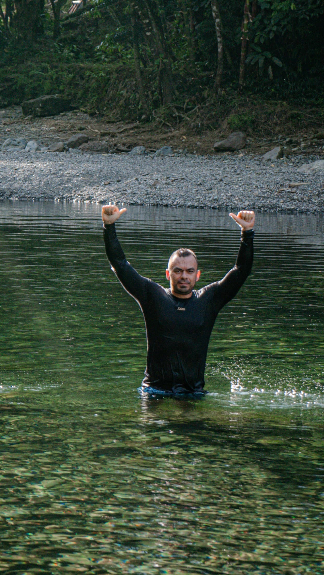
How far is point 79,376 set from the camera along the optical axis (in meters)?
7.62

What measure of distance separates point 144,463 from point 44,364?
2.74 metres

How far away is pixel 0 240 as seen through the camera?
14930mm

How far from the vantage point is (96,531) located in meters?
4.41

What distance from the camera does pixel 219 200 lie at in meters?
20.2

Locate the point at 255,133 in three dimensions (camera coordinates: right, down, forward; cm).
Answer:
(242, -400, 2600)

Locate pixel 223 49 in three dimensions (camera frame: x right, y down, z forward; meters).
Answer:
(1.69, -6.50, 27.22)

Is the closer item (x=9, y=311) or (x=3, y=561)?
(x=3, y=561)

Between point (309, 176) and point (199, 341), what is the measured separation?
1485 centimetres

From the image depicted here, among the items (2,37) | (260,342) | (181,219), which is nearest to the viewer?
(260,342)

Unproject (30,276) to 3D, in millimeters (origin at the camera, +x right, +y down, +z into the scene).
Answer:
(-1536, -131, 11889)

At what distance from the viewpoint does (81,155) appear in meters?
25.9

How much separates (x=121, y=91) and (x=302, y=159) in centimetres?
888

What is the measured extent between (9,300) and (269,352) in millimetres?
3196

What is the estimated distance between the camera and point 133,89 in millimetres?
30243

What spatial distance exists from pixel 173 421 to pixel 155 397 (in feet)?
2.01

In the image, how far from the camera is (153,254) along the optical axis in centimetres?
1282

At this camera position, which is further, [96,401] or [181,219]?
[181,219]

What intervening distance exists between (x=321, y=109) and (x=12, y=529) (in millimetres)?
22944

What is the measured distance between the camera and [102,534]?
4.38 metres

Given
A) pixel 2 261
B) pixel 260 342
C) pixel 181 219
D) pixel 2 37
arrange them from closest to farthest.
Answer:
pixel 260 342 < pixel 2 261 < pixel 181 219 < pixel 2 37

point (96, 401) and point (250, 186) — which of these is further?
point (250, 186)

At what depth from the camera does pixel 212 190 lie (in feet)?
68.3
